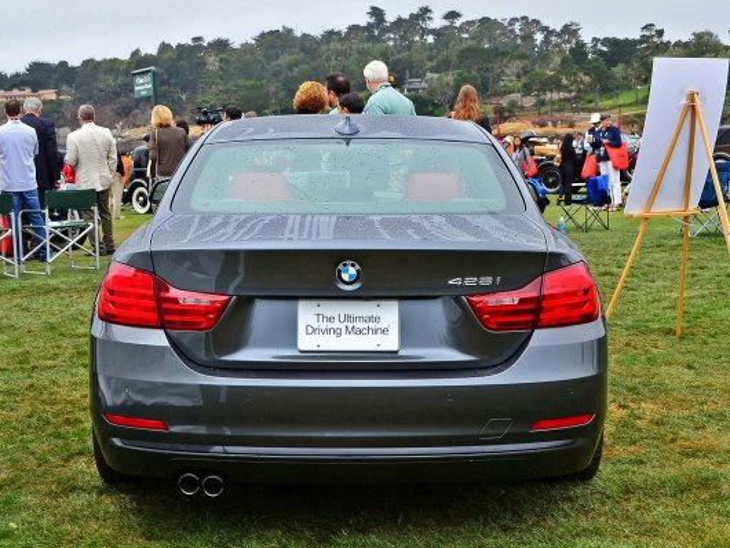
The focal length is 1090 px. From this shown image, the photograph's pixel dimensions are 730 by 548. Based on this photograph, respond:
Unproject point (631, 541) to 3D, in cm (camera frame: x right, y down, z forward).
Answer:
(87, 87, 355)

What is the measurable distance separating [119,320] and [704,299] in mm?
6943

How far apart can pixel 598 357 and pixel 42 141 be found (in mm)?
11317

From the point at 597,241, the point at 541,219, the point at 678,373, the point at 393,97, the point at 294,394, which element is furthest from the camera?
the point at 597,241

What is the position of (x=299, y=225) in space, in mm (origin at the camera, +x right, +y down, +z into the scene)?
(-210, -157, 3488)

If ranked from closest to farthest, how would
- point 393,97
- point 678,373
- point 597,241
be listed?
point 678,373, point 393,97, point 597,241

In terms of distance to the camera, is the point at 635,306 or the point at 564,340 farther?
the point at 635,306

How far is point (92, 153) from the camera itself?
44.5 feet

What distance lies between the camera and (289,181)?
397 centimetres

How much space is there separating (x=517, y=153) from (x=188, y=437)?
1686cm

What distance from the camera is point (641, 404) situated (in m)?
5.60

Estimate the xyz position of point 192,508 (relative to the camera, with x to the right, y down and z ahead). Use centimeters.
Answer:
(-63, 85, 393)

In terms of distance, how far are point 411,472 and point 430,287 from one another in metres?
0.57

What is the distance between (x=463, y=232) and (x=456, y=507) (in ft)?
3.60

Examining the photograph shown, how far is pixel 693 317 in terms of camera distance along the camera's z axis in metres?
8.39

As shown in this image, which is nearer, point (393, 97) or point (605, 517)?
point (605, 517)

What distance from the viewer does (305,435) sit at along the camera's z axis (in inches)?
128

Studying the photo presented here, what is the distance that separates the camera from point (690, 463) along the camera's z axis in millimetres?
4493

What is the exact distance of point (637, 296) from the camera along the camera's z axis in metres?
9.65

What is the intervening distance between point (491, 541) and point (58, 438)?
2325 millimetres

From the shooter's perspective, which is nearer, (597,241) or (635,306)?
(635,306)

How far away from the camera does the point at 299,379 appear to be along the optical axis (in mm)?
3251

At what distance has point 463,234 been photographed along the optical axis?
343 centimetres
